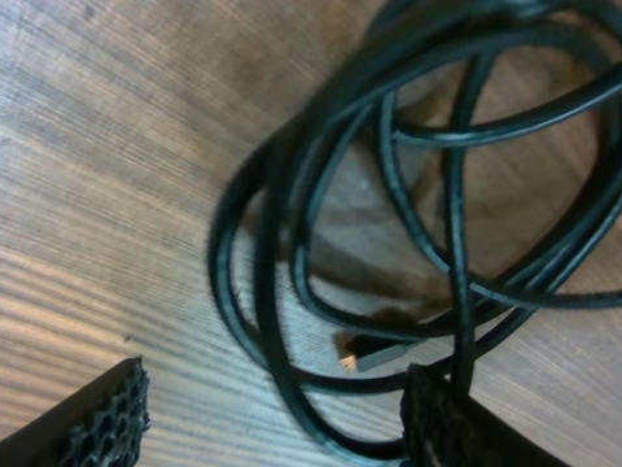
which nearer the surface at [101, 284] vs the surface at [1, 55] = the surface at [1, 55]
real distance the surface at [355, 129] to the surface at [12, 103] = 8.0 centimetres
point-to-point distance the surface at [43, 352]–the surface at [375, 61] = 13.0 centimetres
